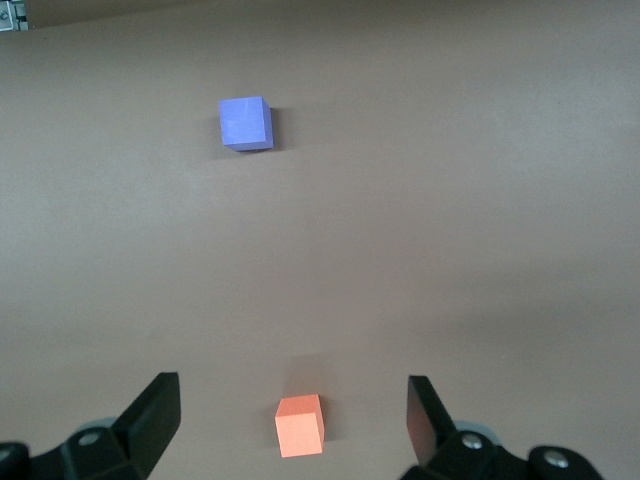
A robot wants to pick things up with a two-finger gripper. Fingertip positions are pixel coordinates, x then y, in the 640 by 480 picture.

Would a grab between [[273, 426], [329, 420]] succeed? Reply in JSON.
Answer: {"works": true}

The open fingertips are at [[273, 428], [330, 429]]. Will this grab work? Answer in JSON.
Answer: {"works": true}

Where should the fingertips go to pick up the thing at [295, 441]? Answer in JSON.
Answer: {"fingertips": [[275, 426], [327, 420]]}

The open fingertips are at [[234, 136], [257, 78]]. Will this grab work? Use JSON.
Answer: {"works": false, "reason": "finger_hits_object"}

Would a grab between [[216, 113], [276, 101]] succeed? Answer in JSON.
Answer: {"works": true}

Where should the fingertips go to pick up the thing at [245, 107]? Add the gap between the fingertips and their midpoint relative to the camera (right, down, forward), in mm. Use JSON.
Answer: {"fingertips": [[227, 149], [270, 101]], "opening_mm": 90, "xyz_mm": [-104, -163, 543]}

